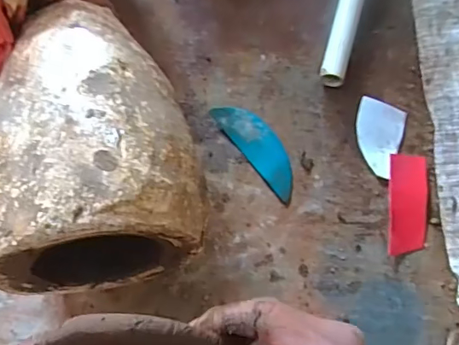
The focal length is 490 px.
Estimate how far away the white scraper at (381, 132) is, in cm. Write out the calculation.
Opposite edges: (398, 107), (375, 175)
Physical size ≈ 7.8 cm
Size in the image = √((398 − 375)² + (175 − 107)²) = 72 px
Depth = focal length × physical size ÷ size in the image = 490 × 7.8 ÷ 72 = 53.1 cm
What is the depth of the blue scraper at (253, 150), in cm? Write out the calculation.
Opposite edges: (211, 108), (290, 201)
Physical size ≈ 12.9 cm
Size in the image = √((290 − 211)² + (201 − 108)²) = 122 px
Depth = focal length × physical size ÷ size in the image = 490 × 12.9 ÷ 122 = 51.8 cm
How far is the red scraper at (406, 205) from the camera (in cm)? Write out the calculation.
Opposite edges: (409, 154), (408, 253)
Physical size ≈ 10.7 cm
Size in the image = √((409 − 408)² + (253 − 154)²) = 99 px
Depth = focal length × physical size ÷ size in the image = 490 × 10.7 ÷ 99 = 53.0 cm
